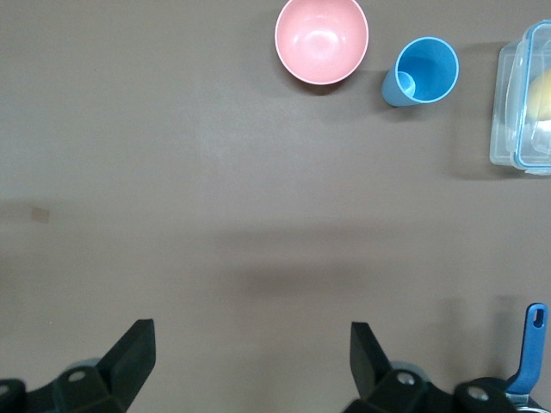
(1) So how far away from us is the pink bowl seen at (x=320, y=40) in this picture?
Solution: 51.5 centimetres
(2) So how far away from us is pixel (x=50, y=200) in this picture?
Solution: 55.9 centimetres
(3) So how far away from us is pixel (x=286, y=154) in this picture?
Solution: 54.8 centimetres
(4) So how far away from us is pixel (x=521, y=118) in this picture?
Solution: 45.9 centimetres
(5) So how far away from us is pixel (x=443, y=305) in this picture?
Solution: 57.9 centimetres
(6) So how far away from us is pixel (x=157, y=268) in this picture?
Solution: 57.3 centimetres
